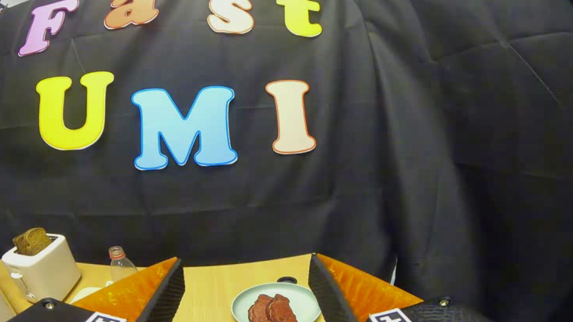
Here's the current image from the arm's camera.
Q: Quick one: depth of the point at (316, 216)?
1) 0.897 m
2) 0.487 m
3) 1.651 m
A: 1
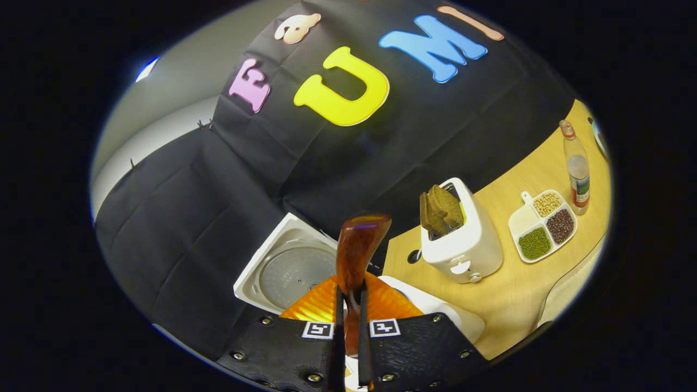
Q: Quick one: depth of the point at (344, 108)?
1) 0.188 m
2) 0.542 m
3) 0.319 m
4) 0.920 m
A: 2
